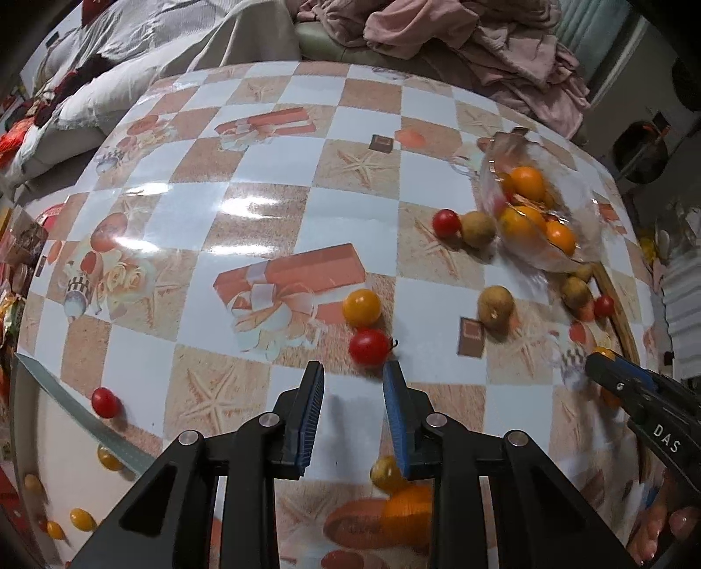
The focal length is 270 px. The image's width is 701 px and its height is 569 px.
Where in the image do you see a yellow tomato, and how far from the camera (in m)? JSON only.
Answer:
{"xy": [362, 307], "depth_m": 0.143}

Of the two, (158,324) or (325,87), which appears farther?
(325,87)

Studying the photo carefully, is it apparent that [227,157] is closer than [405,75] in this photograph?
Yes

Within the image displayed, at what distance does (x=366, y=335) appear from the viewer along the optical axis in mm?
138

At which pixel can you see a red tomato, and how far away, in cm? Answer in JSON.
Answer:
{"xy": [369, 346], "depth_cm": 13.6}

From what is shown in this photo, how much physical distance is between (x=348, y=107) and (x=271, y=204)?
0.479 feet

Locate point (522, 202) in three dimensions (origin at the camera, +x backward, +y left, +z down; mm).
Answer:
(-178, -136, -78)

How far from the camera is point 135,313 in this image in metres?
0.14

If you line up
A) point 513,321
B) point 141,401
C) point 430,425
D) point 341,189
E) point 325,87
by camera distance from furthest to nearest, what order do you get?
point 325,87
point 341,189
point 513,321
point 141,401
point 430,425

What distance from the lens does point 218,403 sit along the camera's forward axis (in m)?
0.13

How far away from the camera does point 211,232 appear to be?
0.17 meters

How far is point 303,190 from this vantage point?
18.5cm

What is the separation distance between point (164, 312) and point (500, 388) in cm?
22.6

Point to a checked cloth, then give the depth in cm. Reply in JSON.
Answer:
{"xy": [262, 205], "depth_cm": 17.8}

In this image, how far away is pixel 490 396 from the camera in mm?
149

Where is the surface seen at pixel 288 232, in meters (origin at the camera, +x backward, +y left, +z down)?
(-0.172, 0.043, -0.044)

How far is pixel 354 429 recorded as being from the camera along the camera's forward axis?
0.14m

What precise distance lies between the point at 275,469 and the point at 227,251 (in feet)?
0.47

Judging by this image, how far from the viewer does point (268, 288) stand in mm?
159

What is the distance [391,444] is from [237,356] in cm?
10.2
